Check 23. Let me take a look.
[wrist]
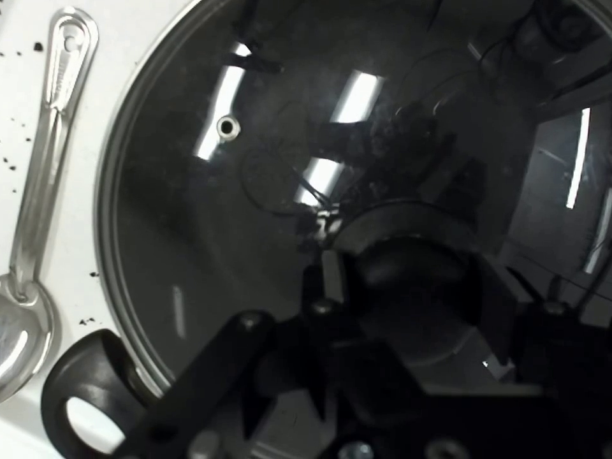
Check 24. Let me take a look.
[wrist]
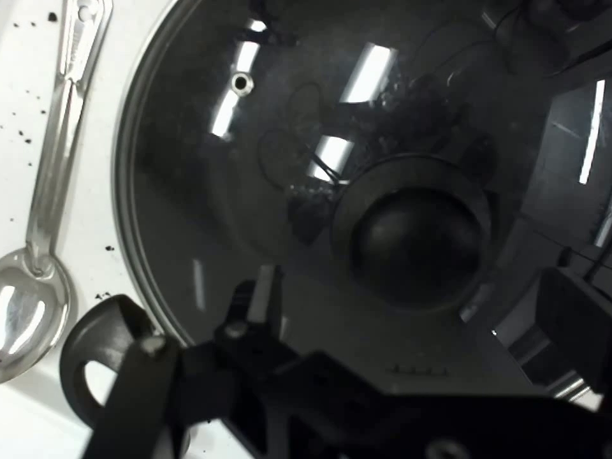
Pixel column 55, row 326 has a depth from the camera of 34.3 cm.
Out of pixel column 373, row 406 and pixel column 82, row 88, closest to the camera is pixel column 373, row 406.
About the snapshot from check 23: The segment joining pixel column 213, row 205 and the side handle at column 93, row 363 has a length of 10.7 cm.
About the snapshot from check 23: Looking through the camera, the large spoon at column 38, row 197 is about 33.0 cm away.
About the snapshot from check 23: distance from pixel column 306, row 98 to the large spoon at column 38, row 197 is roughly 22.6 cm
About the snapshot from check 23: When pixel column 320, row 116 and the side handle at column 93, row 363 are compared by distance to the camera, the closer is pixel column 320, row 116.
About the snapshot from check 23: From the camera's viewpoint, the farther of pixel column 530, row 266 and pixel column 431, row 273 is pixel column 530, row 266.
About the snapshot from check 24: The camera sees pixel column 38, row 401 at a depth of 39.1 cm.
